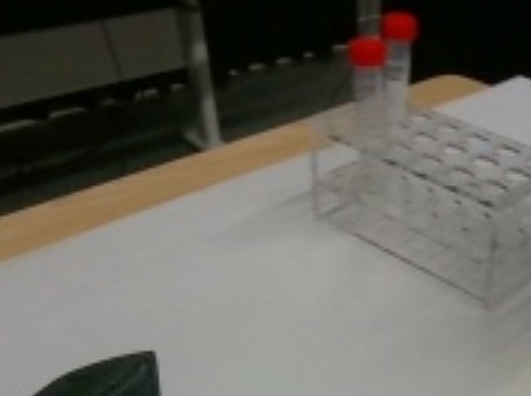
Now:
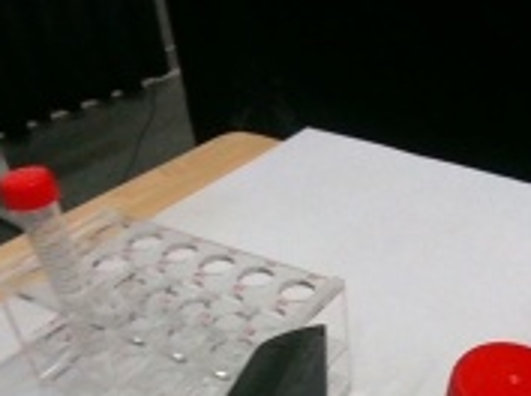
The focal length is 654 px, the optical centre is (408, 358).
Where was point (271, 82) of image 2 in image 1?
[461, 54]
